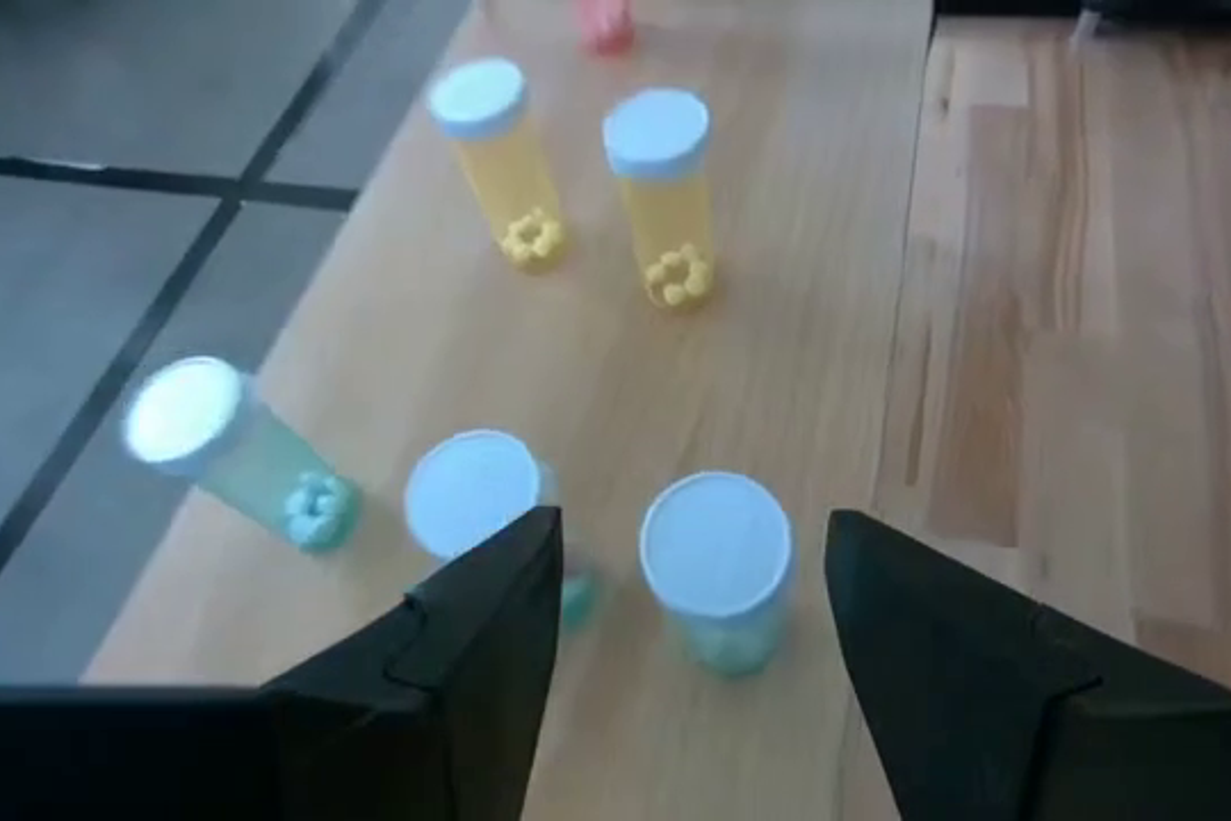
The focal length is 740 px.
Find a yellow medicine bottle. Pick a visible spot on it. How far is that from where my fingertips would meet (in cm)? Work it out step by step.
Where the fingertips would meet: at (709, 545), depth ≈ 11.0 cm
Yellow medicine bottle: at (477, 99), depth ≈ 19.8 cm
Ahead = object depth − fingertip depth = 19.8 − 11.0 = 8.8 cm
Right of the fingertips ≈ -5.4 cm
Down from the fingertips ≈ -10.4 cm
Distance = √(ahead² + right² + down²) = √(8.8² + (-5.4)² + (-10.4)²) = 14.7 cm
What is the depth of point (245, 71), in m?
2.075
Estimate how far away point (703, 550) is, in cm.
12.7
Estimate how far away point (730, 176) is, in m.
0.252
